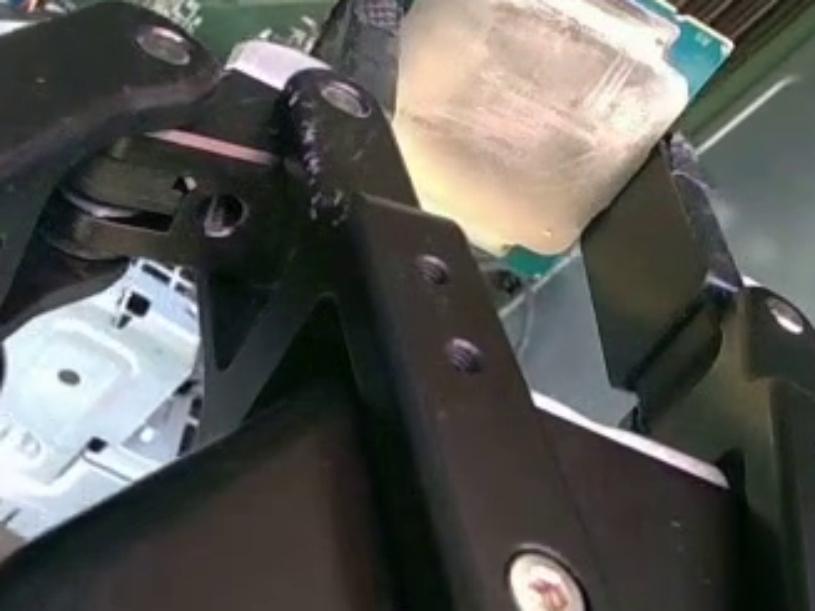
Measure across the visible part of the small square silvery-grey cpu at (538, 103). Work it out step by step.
Physical size ≈ 4.1 cm
Opposite edges: (403, 23), (638, 163)
Size in pixels = sqrt((638 - 403)^2 + (163 - 23)^2) = 274 px
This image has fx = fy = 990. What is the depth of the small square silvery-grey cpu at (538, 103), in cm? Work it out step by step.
Distance = focal length * physical size / size in pixels = 990 * 4.1 / 274 = 14.8 cm
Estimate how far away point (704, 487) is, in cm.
9.1
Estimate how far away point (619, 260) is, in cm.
14.5
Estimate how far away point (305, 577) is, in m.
0.063
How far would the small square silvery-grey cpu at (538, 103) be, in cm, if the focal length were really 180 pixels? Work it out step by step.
Distance = focal length * physical size / size in pixels = 180 * 4.1 / 274 = 2.7 cm
